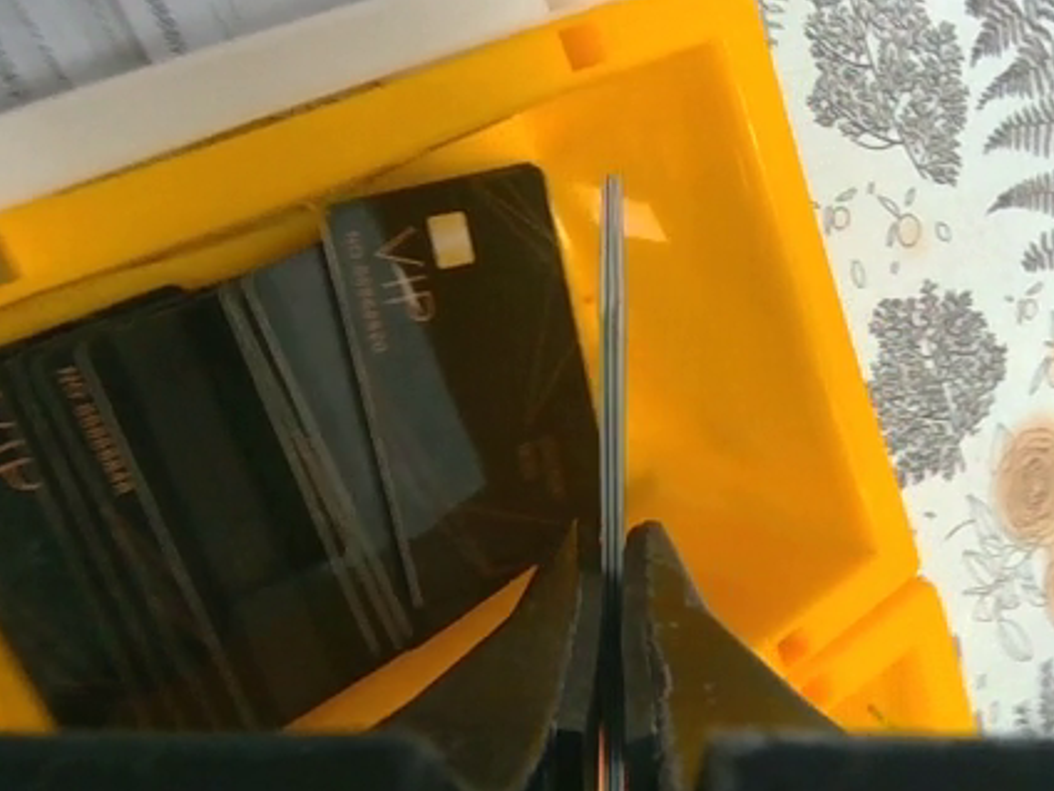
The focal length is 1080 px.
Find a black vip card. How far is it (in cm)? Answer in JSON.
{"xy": [443, 247], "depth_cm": 22.9}
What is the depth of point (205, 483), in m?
0.207
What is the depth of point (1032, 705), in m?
0.354
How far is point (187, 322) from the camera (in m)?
0.203
